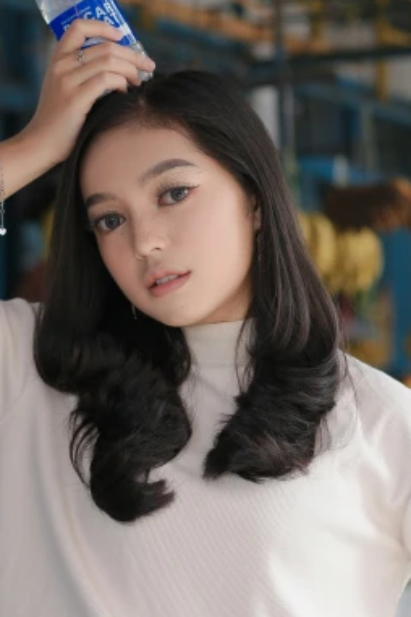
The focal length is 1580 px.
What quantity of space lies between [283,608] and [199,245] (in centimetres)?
42

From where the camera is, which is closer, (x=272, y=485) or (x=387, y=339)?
(x=272, y=485)

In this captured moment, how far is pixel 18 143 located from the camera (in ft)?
6.15

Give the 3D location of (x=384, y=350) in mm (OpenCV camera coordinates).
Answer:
(1395, 329, 12330)

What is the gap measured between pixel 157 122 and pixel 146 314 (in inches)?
9.6

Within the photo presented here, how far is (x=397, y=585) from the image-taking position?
1877mm

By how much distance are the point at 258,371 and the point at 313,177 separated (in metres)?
10.3

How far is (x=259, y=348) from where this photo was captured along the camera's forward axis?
1863mm

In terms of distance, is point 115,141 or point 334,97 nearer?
point 115,141

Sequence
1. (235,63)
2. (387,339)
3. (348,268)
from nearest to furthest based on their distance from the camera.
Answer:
(348,268) → (235,63) → (387,339)

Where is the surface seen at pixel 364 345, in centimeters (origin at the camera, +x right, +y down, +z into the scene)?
(101, 24, 999)

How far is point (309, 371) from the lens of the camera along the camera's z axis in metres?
1.84

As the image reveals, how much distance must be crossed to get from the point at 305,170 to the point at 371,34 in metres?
2.45

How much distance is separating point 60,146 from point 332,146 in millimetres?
10887

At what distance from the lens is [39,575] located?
1.83m

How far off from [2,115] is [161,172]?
7.34 meters

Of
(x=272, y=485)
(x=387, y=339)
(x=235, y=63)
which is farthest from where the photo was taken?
(x=387, y=339)

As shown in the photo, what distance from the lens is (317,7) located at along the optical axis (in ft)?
33.4

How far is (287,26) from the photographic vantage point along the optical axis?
1204 centimetres

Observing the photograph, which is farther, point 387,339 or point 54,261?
point 387,339

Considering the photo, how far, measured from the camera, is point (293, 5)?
10.9 m

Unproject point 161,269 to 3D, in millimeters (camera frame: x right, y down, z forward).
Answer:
(-51, -44, 1792)

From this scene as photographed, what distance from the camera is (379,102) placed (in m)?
10.4
